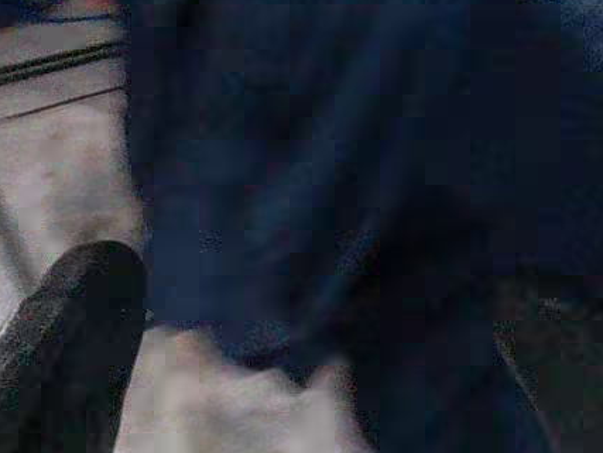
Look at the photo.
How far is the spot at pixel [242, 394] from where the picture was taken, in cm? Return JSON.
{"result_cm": 85.9}
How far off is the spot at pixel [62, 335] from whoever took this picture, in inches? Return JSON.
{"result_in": 2.6}
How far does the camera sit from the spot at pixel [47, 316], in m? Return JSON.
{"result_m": 0.069}
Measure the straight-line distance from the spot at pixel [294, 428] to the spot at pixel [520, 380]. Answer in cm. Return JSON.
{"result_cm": 78.2}
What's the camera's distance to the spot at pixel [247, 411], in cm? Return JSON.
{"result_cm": 84.2}
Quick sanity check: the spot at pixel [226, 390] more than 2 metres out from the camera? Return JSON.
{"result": false}
